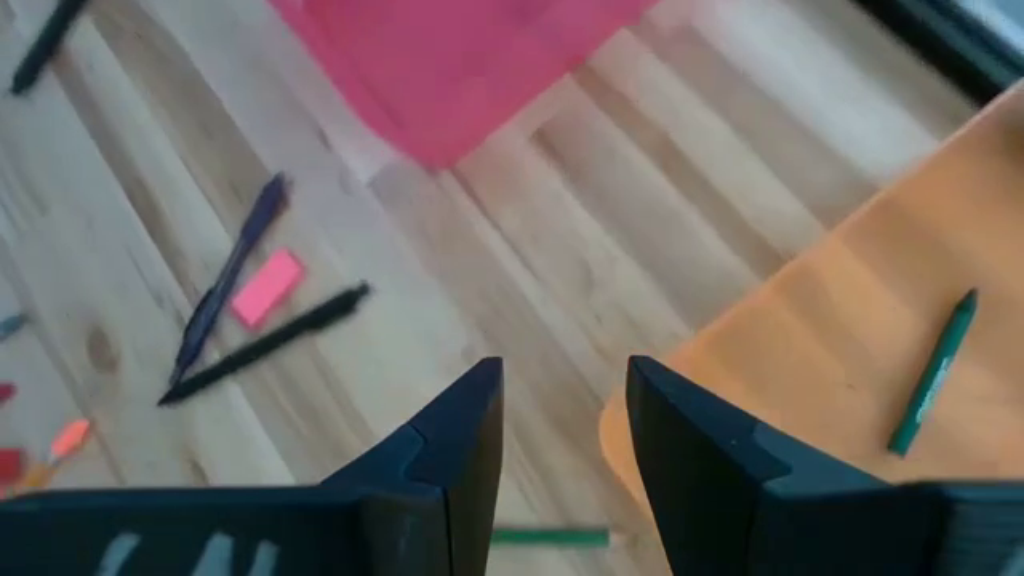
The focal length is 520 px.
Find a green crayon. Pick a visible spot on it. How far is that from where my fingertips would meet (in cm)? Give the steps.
Where the fingertips would meet: pixel (570, 378), depth: about 10.9 cm
Green crayon: pixel (932, 373), depth: about 24.5 cm
Ahead = object depth - fingertip depth = 24.5 - 10.9 = 13.6 cm
Right of the fingertips: about 18.5 cm
Down from the fingertips: about 2.1 cm
Distance = sqrt(ahead^2 + right^2 + down^2) = sqrt(13.6^2 + 18.5^2 + 2.1^2) = 23.1 cm
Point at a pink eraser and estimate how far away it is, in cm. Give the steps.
Pixel: (266, 288)
Edges: (239, 318), (295, 258)
Apparent span = sqrt((295 - 239)^2 + (318 - 258)^2) = 82 px
True span: about 4.9 cm
Depth = focal length * true span / apparent span = 520 * 4.9 / 82 = 31.1 cm
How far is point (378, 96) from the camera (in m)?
0.32
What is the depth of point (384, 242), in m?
0.30
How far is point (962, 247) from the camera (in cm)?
25.6
